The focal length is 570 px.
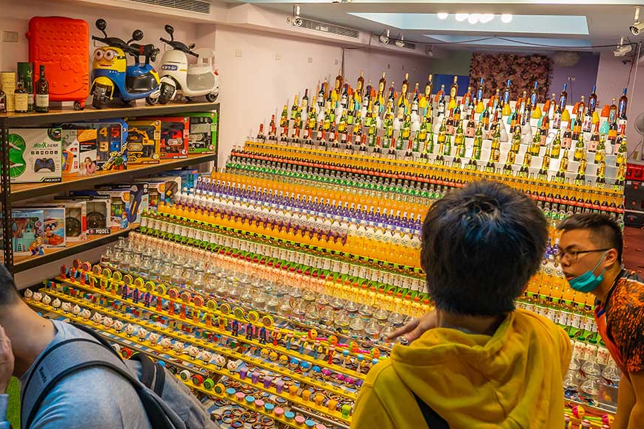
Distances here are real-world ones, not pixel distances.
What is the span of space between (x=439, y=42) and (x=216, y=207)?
34.3 ft

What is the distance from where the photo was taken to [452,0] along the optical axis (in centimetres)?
556

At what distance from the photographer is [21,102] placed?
4.08 meters

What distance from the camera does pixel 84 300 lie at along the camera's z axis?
387 cm

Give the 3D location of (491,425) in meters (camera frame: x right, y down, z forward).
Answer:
(0.31, 0.40, 1.16)

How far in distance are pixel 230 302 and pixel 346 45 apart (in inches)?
323

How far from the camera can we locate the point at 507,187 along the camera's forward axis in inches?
53.7

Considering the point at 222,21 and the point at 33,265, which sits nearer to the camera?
the point at 33,265

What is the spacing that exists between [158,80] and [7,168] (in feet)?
6.04

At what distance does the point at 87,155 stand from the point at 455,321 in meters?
4.38

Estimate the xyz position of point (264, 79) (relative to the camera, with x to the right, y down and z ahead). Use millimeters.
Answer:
(-861, -1962, 8036)

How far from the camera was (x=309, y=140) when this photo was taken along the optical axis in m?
6.17

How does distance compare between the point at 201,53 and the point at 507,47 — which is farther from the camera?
the point at 507,47

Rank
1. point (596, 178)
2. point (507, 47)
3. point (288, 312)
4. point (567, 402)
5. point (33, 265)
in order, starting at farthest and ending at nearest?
point (507, 47)
point (596, 178)
point (33, 265)
point (288, 312)
point (567, 402)

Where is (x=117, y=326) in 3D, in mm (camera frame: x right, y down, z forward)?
(-1329, 718, 3562)

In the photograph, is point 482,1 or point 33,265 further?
point 482,1

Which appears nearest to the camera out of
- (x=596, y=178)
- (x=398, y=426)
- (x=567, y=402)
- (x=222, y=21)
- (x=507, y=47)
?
(x=398, y=426)

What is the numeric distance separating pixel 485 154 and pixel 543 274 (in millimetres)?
2115

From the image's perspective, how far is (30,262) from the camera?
14.3ft

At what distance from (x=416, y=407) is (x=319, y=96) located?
593 cm

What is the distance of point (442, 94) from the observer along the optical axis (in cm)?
641

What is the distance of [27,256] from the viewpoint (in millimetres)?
4421

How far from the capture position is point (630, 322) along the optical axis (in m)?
2.05
